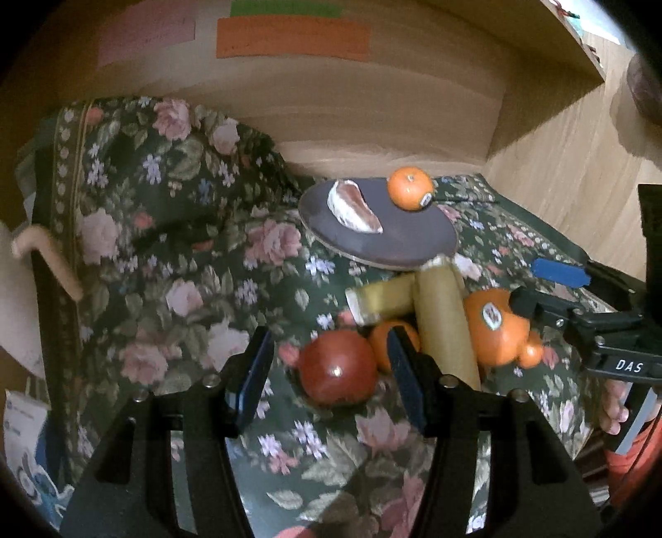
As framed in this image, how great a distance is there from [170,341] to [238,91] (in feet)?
0.995

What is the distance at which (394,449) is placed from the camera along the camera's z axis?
126 millimetres

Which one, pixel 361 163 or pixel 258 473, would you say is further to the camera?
pixel 361 163

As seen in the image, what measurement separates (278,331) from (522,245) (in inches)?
15.09

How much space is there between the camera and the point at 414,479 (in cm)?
10.8

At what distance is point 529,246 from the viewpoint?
324mm

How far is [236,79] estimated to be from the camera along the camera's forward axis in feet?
0.808

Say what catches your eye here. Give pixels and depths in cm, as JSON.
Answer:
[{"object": "dark round plate", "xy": [414, 244], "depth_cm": 27.8}, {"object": "small stickered orange", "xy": [410, 187], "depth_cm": 30.1}, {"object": "floral cloth", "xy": [166, 248], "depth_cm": 22.4}, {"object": "peeled fruit wedge", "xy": [354, 205], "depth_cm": 28.3}, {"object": "red fruit", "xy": [337, 366], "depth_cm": 13.2}]

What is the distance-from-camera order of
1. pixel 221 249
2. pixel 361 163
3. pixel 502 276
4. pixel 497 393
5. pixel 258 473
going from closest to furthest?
pixel 258 473 → pixel 497 393 → pixel 221 249 → pixel 502 276 → pixel 361 163

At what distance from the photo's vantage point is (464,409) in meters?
0.059

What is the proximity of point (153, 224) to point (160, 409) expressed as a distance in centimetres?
20.5

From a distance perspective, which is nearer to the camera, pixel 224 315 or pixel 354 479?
pixel 354 479

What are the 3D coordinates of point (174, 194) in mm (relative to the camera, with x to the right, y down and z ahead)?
(-153, -71, 208)

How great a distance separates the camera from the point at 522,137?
33.3cm

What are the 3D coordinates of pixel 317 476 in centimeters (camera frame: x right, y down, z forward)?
(-0.8, 11.9, 10.9)

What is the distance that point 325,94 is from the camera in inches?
11.69

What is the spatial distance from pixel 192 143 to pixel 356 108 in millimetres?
241

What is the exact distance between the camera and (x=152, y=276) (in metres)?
0.204
